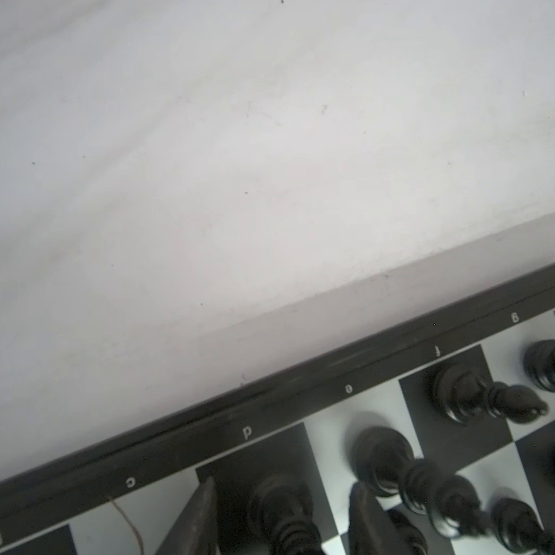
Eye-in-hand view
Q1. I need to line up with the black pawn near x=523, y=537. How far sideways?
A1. From here, 79 millimetres to the right.

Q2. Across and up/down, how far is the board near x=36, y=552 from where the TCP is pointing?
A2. About 66 millimetres to the left and 13 millimetres down.

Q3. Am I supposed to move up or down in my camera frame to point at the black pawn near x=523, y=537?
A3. Shift down.

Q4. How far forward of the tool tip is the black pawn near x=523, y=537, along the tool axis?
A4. Something like 9 millimetres.

